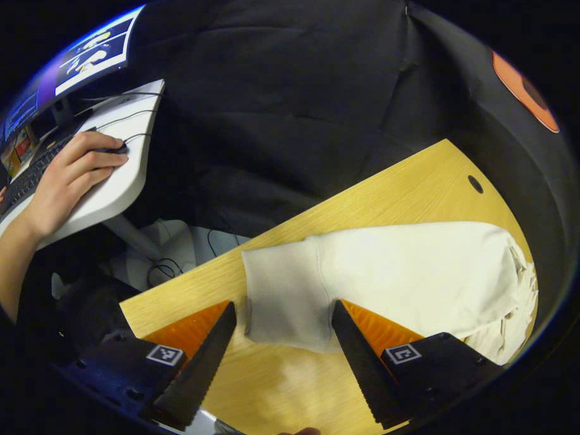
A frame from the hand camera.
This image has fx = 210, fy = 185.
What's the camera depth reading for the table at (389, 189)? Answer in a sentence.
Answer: The depth is 23.9 cm.
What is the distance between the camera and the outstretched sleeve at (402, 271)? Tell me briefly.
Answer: Approximately 17.0 cm.
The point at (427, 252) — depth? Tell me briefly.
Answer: Approximately 18.7 cm.
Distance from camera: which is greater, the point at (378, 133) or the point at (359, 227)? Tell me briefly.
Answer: Looks like the point at (378, 133).
